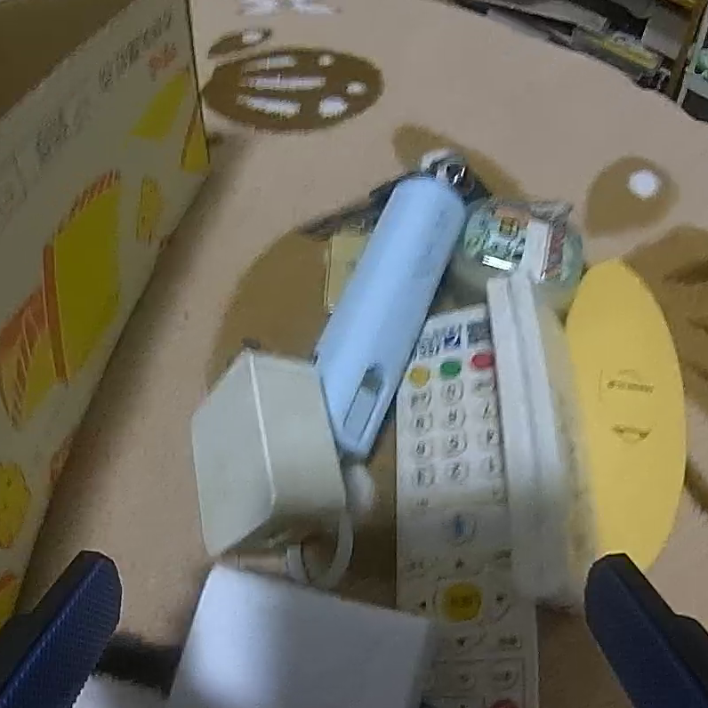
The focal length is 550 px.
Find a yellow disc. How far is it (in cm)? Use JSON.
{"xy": [631, 414], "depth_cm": 18.3}
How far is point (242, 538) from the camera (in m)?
0.141
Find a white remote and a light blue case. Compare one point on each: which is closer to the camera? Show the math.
White remote: pixel (462, 502), depth ≈ 15.8 cm
Light blue case: pixel (391, 307), depth ≈ 18.0 cm
Comparison: 15.8 < 18.0
Answer: white remote
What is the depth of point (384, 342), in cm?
17.7
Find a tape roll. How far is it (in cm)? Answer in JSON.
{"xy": [511, 245], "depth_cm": 20.4}
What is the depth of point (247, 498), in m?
0.140
